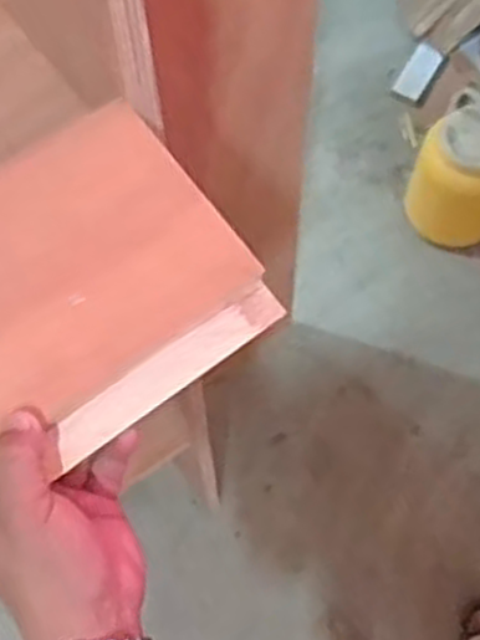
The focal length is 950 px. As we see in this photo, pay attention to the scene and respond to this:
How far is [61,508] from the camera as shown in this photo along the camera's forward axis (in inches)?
17.09

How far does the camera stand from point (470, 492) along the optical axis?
4.640ft

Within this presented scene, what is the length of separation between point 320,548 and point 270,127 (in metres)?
0.67

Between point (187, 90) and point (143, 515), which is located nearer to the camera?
point (187, 90)

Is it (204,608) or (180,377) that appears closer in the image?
(180,377)

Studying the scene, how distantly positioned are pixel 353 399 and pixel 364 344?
0.286ft

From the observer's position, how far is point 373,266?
5.028 ft

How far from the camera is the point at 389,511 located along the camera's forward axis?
4.632ft

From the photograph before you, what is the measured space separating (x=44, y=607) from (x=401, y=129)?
135.0 cm

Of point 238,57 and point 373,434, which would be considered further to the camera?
point 373,434

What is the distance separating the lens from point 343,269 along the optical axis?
5.005 ft

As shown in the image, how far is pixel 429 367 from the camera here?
1470 millimetres

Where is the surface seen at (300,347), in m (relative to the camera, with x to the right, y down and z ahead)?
(0.093, 0.043, 1.479)

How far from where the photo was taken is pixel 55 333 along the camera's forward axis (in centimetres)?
47.2

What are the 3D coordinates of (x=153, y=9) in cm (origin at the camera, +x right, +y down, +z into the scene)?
(-6.6, -23.6, 73.0)

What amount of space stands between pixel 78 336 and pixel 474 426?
1.07 meters

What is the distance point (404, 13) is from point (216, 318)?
4.339 ft

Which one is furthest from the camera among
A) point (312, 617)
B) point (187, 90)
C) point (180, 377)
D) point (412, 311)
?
point (412, 311)

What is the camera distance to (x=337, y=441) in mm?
1441

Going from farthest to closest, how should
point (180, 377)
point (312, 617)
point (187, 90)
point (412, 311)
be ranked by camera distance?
point (412, 311) → point (312, 617) → point (187, 90) → point (180, 377)

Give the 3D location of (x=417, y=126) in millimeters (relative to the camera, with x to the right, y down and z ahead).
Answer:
(300, -329, 1644)

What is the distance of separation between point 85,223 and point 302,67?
509 mm

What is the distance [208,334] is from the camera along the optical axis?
19.58 inches
